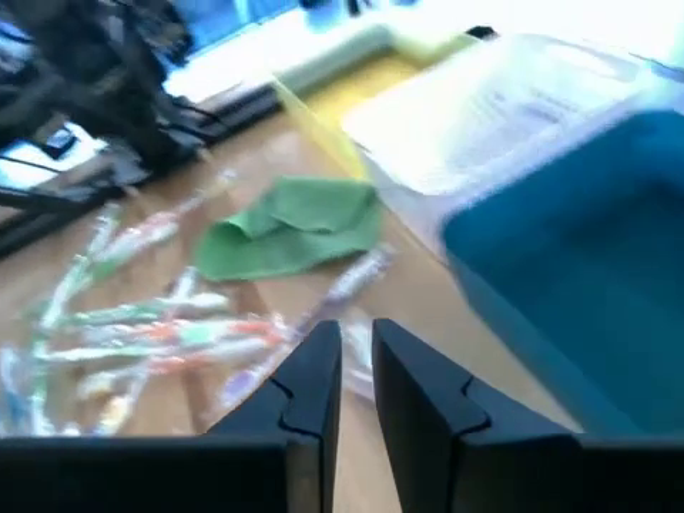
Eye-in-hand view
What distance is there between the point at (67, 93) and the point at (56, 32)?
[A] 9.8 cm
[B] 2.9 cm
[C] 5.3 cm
[C]

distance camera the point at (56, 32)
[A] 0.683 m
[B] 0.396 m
[B]

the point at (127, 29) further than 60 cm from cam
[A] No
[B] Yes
[A]

